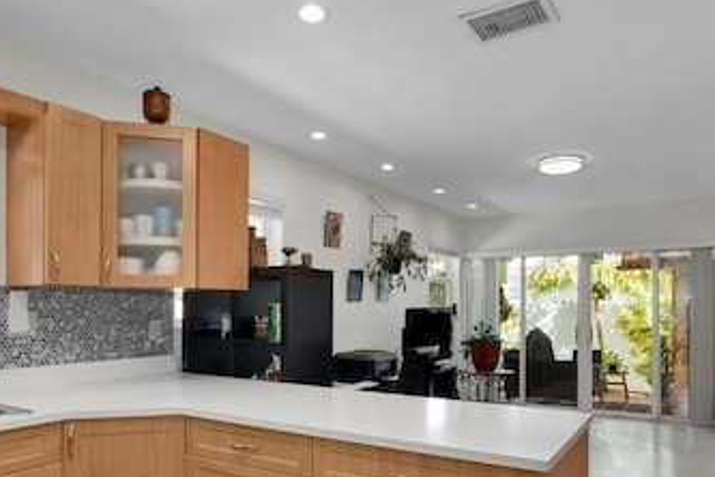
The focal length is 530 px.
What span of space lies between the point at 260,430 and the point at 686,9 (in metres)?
2.46

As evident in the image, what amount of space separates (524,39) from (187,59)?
169 centimetres

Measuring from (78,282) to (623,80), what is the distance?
303 cm

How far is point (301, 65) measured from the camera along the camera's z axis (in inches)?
118

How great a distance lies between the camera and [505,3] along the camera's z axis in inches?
92.5

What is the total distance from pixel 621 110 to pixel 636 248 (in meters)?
3.40

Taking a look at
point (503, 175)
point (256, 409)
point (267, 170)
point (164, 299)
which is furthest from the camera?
point (503, 175)

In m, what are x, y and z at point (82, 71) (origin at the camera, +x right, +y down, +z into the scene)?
(-1.48, -0.87, 3.17)

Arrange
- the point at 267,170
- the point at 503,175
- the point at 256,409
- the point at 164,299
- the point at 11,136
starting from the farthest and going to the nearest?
the point at 503,175 → the point at 267,170 → the point at 164,299 → the point at 11,136 → the point at 256,409

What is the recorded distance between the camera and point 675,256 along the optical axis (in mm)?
6110

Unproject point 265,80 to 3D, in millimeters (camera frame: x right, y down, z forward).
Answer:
(-500, -852, 3181)

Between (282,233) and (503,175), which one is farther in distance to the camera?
(503,175)

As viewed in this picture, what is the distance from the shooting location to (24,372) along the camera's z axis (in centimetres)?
263

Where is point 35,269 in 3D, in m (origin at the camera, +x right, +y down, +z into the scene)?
(-1.44, 0.16, 2.51)

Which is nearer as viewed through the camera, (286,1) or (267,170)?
(286,1)

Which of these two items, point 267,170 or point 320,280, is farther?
point 267,170

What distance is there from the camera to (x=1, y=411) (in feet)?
7.06

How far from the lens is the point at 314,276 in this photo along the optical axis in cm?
340

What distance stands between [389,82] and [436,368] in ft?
9.82

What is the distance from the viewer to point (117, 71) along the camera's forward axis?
10.4ft

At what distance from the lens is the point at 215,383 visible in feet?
9.40

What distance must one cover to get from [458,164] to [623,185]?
199 centimetres

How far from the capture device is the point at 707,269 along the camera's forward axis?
591cm
